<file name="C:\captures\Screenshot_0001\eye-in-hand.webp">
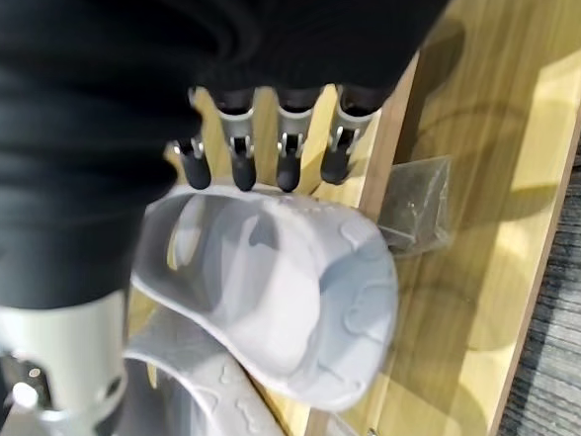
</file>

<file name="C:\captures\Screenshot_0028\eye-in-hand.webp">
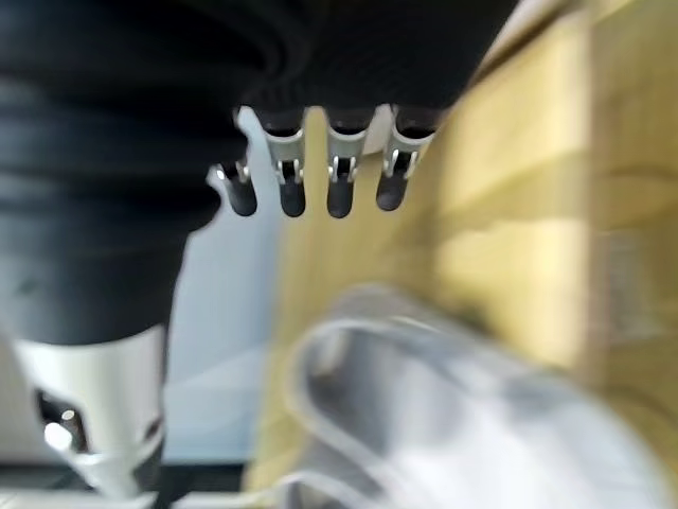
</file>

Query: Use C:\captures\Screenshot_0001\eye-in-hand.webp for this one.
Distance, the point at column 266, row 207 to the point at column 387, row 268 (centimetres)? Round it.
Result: 7 cm
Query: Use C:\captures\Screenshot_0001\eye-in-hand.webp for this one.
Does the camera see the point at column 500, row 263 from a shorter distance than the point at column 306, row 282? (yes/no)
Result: No
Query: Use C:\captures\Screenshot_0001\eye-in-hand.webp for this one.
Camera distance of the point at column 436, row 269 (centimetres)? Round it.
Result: 32 cm
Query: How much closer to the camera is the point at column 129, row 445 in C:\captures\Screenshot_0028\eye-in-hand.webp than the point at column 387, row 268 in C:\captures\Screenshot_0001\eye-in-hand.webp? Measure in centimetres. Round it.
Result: 6 cm
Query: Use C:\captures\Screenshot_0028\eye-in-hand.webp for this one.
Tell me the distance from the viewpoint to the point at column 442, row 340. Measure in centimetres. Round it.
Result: 15 cm
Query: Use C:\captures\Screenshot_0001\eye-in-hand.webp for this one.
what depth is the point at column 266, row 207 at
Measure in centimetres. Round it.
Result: 17 cm
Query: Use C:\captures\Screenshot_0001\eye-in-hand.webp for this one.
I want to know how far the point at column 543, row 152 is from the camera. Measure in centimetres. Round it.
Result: 26 cm
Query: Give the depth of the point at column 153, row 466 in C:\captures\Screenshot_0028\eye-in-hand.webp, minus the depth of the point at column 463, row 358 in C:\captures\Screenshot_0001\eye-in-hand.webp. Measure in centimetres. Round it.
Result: -19 cm
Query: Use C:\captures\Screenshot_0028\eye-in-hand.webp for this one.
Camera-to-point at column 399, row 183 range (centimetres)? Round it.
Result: 14 cm
